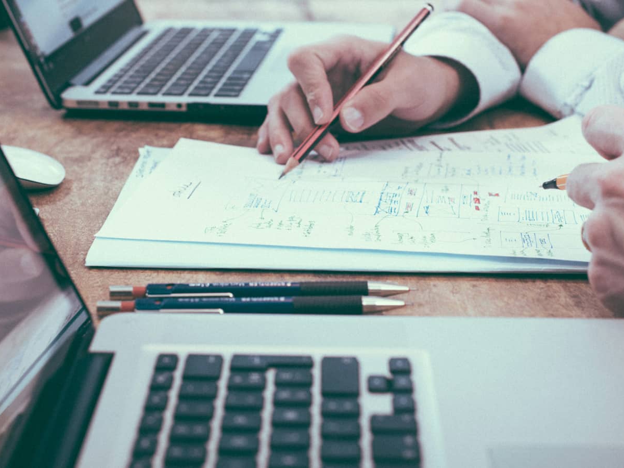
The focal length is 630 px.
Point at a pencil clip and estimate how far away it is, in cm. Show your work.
Pixel: (193, 294)
Opposite edges: (144, 295), (232, 294)
Apparent size = √((232 - 144)² + (295 - 294)²) = 88 px
Real size ≈ 4.2 cm
Depth = focal length × real size / apparent size = 630 × 4.2 / 88 = 30.1 cm
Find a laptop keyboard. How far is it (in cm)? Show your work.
Pixel: (193, 63)
Opposite edges: (96, 91), (274, 43)
Apparent size = √((274 - 96)² + (91 - 43)²) = 184 px
Real size ≈ 15.4 cm
Depth = focal length × real size / apparent size = 630 × 15.4 / 184 = 52.7 cm
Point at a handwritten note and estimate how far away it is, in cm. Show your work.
Pixel: (363, 199)
Opposite edges: (129, 199), (584, 211)
Apparent size = √((584 - 129)² + (211 - 199)²) = 455 px
Real size ≈ 26.1 cm
Depth = focal length × real size / apparent size = 630 × 26.1 / 455 = 36.1 cm
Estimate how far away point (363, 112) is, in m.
0.411
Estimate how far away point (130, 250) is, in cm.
33.6
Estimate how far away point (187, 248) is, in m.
0.334
